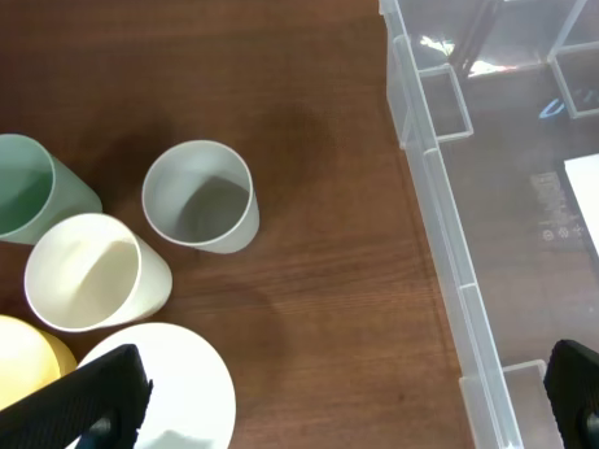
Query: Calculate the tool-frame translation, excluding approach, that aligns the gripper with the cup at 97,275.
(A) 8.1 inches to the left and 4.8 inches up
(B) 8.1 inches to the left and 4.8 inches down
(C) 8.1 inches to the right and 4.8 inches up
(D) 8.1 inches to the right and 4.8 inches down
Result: B
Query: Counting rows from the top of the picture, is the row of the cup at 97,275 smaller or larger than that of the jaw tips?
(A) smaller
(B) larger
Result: A
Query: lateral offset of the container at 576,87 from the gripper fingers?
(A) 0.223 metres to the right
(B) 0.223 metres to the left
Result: A
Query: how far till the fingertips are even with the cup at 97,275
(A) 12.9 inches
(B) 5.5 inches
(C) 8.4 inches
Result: C
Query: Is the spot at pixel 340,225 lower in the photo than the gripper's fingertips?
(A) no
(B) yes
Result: A
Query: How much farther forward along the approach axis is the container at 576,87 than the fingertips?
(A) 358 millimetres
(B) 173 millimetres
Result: A
